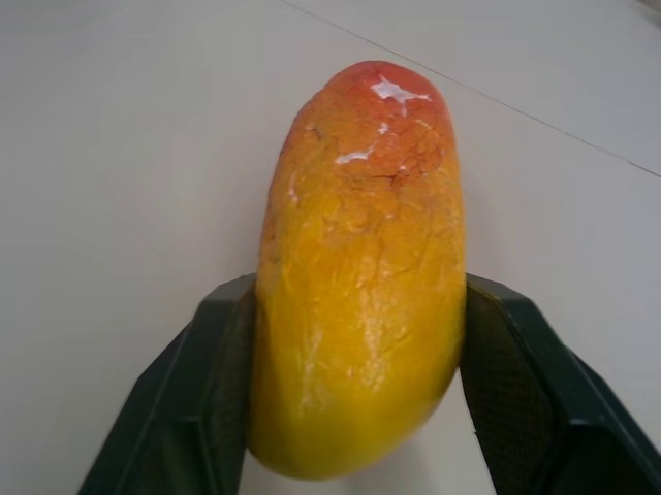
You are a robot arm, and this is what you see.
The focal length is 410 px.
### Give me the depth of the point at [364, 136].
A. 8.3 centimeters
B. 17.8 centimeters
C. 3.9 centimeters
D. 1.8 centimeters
A.

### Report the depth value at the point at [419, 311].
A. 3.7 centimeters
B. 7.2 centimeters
B.

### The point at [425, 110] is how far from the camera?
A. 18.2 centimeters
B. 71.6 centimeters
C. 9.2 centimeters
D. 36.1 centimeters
C.

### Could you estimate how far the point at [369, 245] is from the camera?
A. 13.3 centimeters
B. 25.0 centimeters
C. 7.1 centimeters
C.

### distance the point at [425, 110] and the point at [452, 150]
1.1 centimeters

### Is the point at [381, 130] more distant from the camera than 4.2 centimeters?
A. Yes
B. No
A.

